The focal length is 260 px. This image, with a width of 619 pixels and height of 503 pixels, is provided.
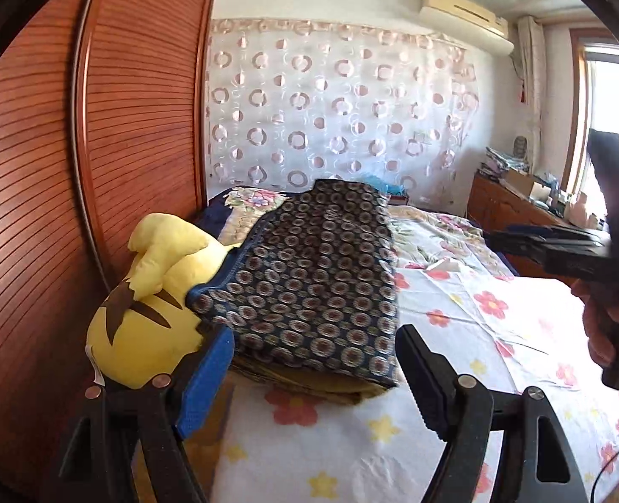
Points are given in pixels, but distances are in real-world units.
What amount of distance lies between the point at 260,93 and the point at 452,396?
2.083m

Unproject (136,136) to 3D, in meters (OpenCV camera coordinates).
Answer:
(-0.527, -0.358, 0.616)

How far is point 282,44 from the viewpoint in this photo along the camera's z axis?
149.4cm

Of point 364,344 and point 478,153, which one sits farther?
point 478,153

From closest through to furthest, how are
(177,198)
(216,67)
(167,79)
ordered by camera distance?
1. (167,79)
2. (177,198)
3. (216,67)

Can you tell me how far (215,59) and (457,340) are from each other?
7.352 feet

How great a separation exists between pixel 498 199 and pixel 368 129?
1.144 meters

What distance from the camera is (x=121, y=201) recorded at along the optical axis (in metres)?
0.605

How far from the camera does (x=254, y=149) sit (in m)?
1.906

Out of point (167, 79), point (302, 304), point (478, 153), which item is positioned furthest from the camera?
point (478, 153)

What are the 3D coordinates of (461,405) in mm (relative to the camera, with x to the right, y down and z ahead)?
(46, 46, 60)

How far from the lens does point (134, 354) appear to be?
0.324 meters

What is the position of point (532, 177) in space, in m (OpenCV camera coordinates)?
(1.601, -0.564, 1.323)

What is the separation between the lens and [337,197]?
353 mm

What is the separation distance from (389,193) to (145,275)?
5.966ft

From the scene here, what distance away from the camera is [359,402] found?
0.207 meters

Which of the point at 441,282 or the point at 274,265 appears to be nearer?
the point at 274,265

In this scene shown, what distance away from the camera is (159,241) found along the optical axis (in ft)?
1.361

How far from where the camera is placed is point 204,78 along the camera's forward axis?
0.928 m

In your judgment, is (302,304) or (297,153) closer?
(302,304)

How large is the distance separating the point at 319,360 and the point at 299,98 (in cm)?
195.5

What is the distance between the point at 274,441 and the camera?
0.170 metres

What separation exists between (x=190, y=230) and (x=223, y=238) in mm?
414
